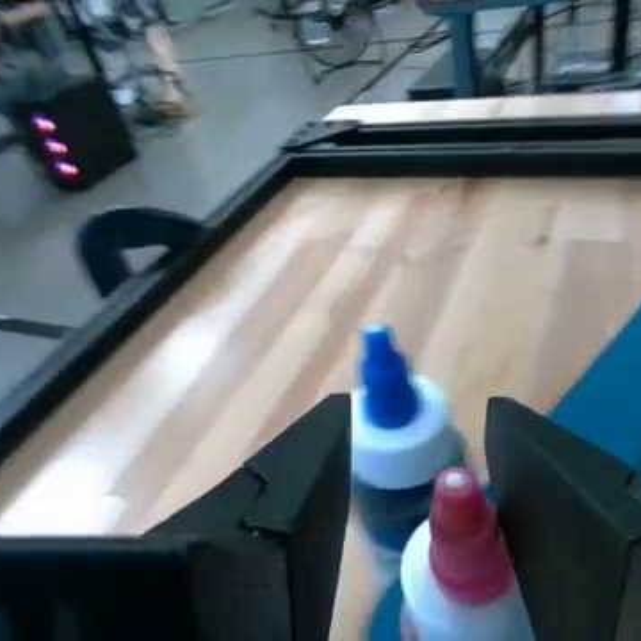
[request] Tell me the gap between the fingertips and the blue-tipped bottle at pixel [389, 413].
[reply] I'd put it at 2.4 centimeters.
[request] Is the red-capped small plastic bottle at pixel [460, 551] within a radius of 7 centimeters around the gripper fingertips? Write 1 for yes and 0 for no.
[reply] 1
